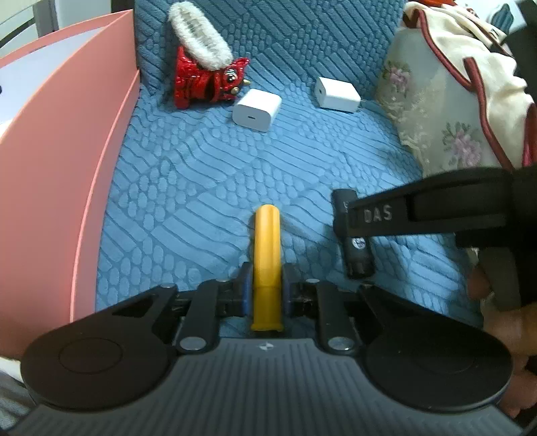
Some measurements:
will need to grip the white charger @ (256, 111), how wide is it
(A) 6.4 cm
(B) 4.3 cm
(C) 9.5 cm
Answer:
B
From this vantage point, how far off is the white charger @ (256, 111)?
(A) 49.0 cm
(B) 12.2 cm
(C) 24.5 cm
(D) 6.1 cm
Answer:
C
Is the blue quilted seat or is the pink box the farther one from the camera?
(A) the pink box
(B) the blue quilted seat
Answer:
B
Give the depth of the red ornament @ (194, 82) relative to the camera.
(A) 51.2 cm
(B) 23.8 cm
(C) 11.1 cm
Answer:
B
